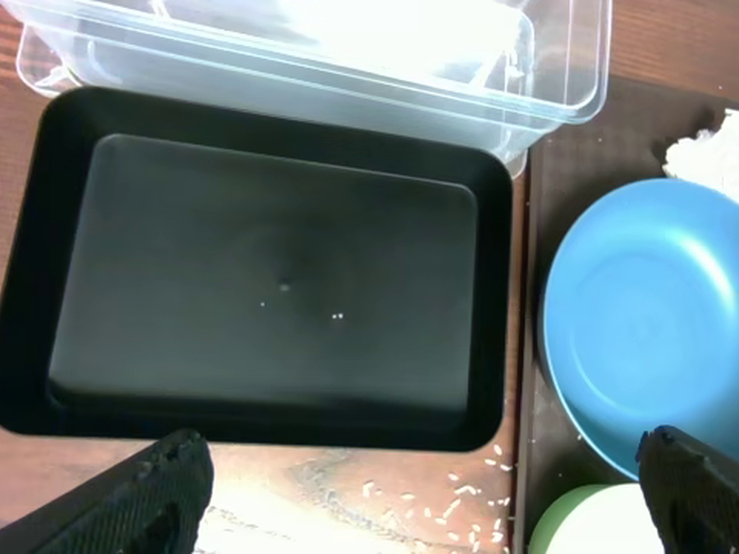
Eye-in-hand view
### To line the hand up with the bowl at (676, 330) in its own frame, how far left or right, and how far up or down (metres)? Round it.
Right by 0.19 m, down by 0.12 m

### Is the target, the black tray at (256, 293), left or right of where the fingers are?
Left

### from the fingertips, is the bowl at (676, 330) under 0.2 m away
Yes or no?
No

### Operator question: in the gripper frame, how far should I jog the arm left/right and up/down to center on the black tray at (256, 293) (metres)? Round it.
Left by 0.10 m, down by 0.07 m

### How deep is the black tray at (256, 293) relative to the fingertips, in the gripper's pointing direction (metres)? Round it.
0.20 m

